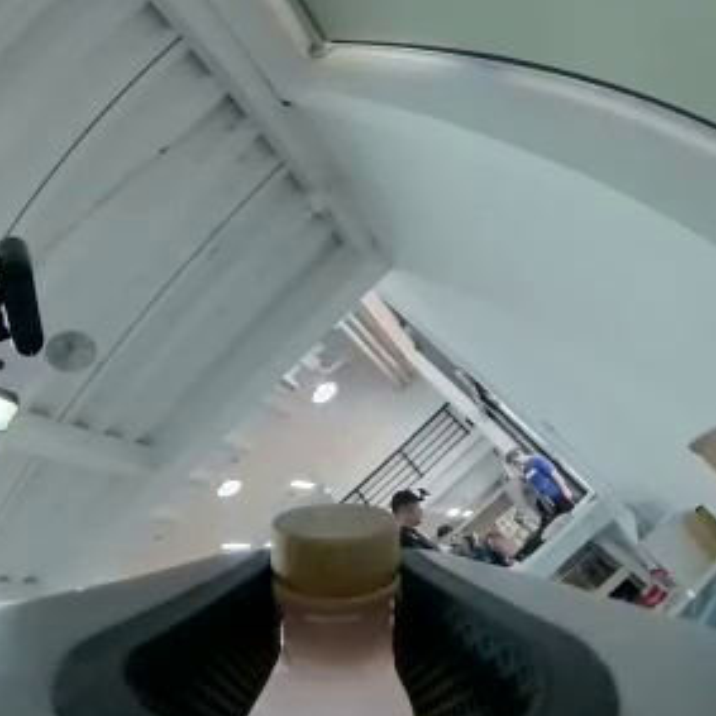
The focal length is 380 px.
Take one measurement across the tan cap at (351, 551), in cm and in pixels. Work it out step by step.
Real size ≈ 3.1 cm
Endpoints: (271, 551), (398, 551)
Apparent size = 398 - 271 = 127 px
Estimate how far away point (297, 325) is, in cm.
225.6
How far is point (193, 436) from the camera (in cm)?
232.2
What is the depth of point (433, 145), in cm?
87.6
